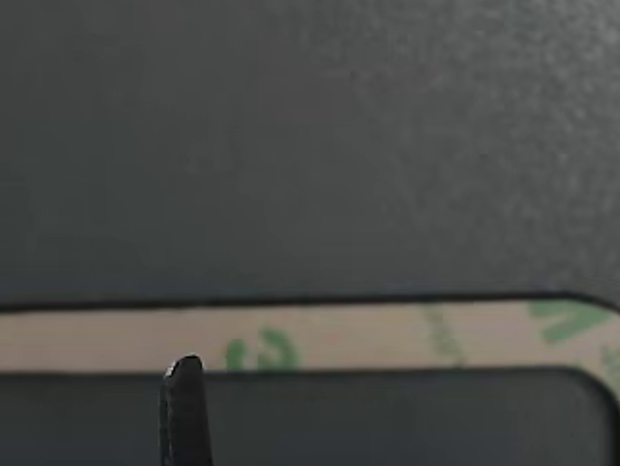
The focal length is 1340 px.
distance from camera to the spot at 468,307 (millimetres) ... 212
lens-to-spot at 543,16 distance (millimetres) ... 207
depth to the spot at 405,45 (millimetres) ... 210
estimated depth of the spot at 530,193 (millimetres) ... 213
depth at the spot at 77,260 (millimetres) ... 224
